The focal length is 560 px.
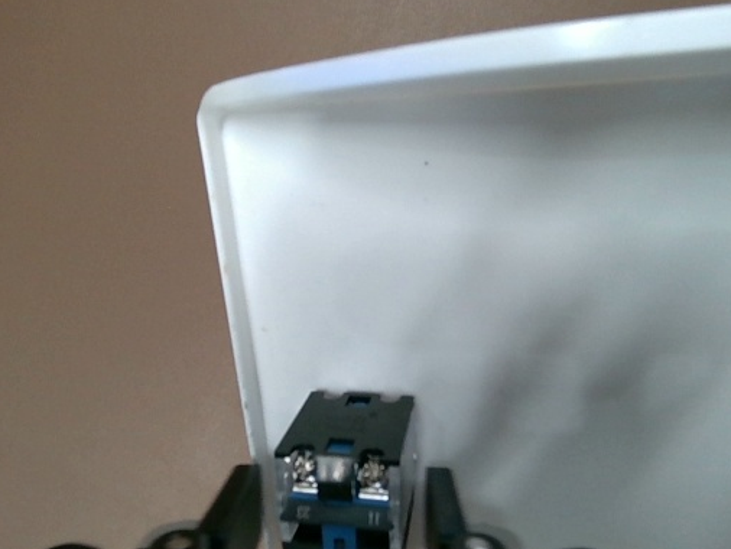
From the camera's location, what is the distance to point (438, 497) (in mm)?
135

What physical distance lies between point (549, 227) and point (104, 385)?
39.9cm

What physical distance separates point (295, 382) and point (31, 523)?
470mm

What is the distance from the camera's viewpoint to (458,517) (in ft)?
0.413

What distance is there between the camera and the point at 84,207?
396 mm

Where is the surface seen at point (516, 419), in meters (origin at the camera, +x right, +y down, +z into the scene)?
(0.042, 0.041, 0.153)

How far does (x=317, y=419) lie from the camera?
5.77 inches

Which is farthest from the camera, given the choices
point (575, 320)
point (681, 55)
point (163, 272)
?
point (163, 272)

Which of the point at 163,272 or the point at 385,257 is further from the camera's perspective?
the point at 163,272

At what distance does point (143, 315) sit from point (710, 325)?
1.217 feet

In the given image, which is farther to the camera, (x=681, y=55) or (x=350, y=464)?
(x=350, y=464)

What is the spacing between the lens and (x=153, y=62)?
1.177ft

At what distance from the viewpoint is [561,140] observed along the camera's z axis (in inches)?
5.12

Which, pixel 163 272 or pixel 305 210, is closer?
pixel 305 210

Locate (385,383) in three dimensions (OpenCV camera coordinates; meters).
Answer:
(0.006, 0.031, 0.157)

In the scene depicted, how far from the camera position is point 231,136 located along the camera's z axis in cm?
14.6

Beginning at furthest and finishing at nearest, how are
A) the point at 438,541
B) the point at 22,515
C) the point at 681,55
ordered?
1. the point at 22,515
2. the point at 438,541
3. the point at 681,55

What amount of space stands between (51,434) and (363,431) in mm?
419

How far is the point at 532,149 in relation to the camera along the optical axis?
0.132 m

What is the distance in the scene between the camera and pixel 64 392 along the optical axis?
1.458ft

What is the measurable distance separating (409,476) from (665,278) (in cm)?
8.2

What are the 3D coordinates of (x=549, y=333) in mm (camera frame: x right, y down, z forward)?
(49, 15, 145)

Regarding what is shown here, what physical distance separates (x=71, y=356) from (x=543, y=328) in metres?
0.400
